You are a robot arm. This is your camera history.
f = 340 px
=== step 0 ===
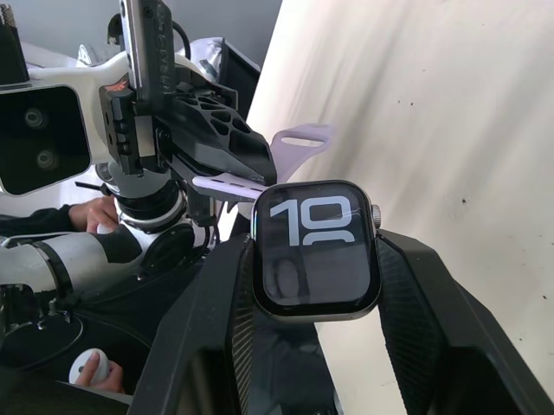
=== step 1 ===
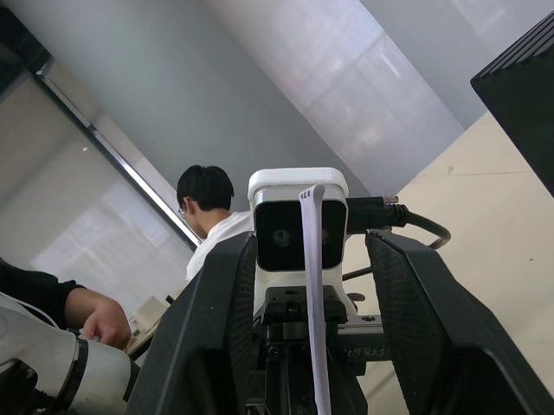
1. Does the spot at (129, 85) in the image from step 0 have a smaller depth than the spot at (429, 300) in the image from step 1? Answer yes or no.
no
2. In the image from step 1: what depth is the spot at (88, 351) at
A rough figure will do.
28 centimeters
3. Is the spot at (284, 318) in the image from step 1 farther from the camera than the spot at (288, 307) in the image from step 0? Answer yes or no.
yes
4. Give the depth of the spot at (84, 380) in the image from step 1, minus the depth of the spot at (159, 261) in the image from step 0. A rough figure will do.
-9 centimeters
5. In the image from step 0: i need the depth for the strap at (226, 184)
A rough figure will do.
12 centimeters
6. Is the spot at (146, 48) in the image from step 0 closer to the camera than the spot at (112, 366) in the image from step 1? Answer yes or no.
yes
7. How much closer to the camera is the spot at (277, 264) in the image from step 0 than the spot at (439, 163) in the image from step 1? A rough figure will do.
55 centimeters
